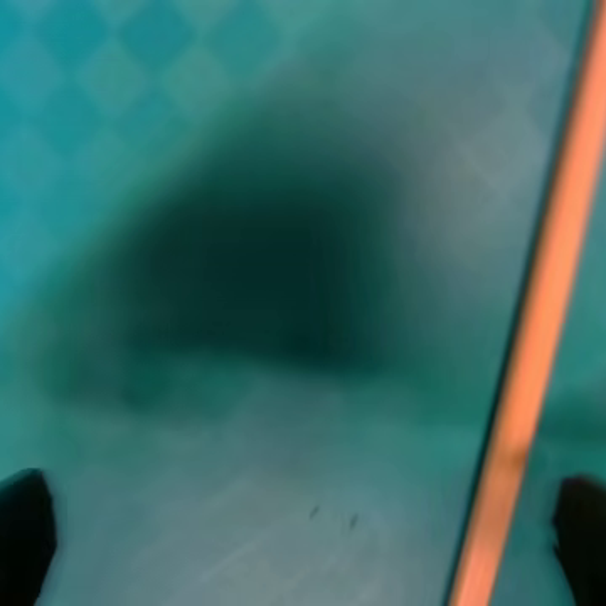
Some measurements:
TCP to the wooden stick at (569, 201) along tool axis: 3.2 centimetres
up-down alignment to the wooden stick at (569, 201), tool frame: Up 4.5 centimetres
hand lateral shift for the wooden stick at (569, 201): Right 5.1 centimetres
